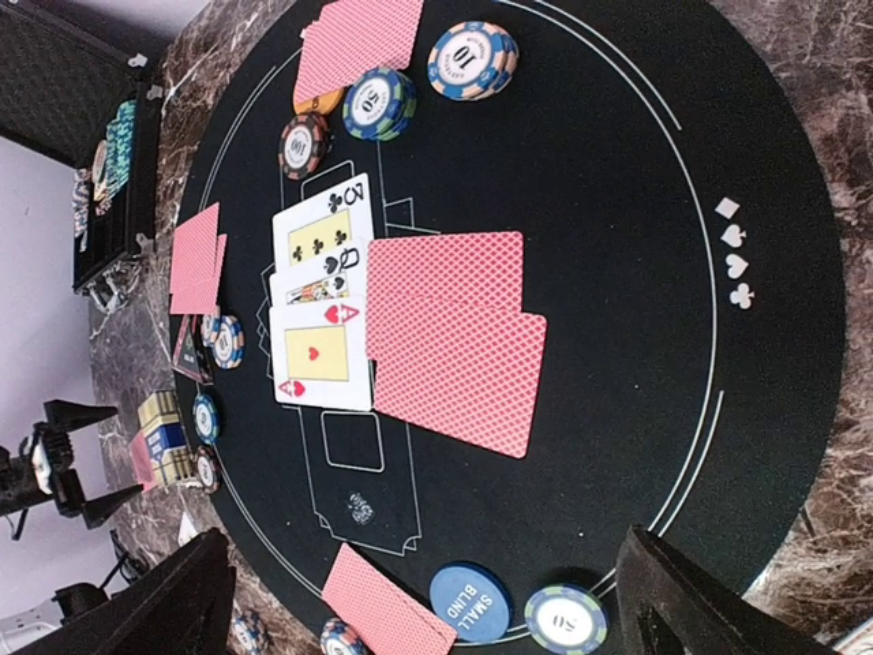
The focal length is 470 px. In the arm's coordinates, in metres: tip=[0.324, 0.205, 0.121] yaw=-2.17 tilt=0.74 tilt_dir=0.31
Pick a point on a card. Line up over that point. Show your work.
Card: at (317, 337)
Going straight down, the gripper lands at: (579, 449)
Offset right in the image ~ -0.157 m
Offset up in the image ~ 0.044 m
Image right, in the arm's axes = (cos(yaw), sin(yaw)) = (cos(-2.17), sin(-2.17)) = (-0.564, -0.826)
Image up, in the arm's axes = (-sin(yaw), cos(yaw)) = (0.826, -0.564)
Move = offset right * image right + offset up * image up = -0.157 * (-0.564, -0.826) + 0.044 * (0.826, -0.564) = (0.125, 0.105) m
Goal = tip + move = (0.324, 0.205) + (0.125, 0.105) = (0.449, 0.310) m
Length of the move = sqrt(0.125**2 + 0.105**2) = 0.163 m
Lined up already (within 0.02 m)? 0.163 >= 0.02, so no
